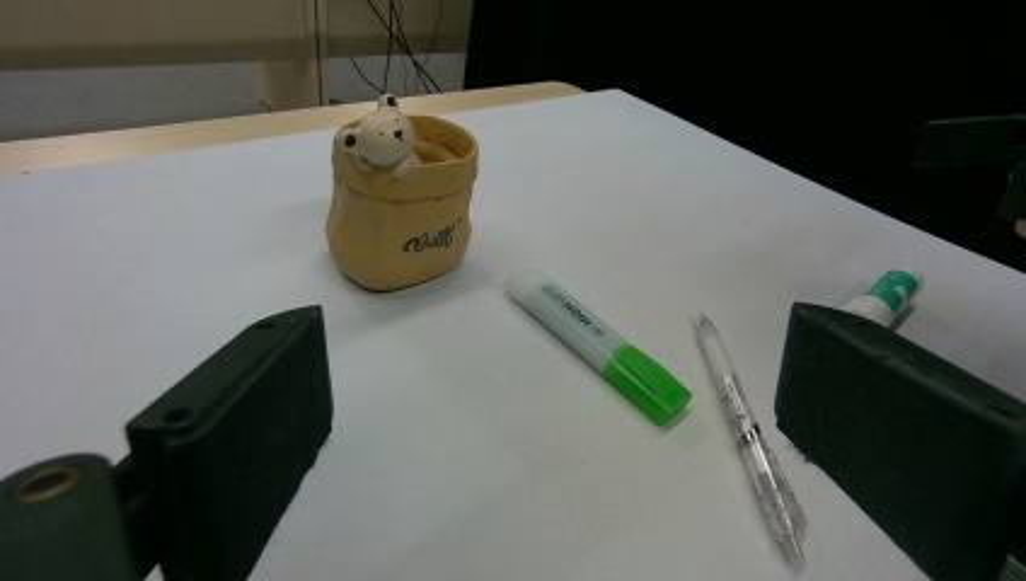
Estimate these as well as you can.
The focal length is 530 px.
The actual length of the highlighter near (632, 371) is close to 12 centimeters.
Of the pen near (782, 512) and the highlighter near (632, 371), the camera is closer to the pen.
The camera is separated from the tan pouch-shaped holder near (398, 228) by 28 centimeters.
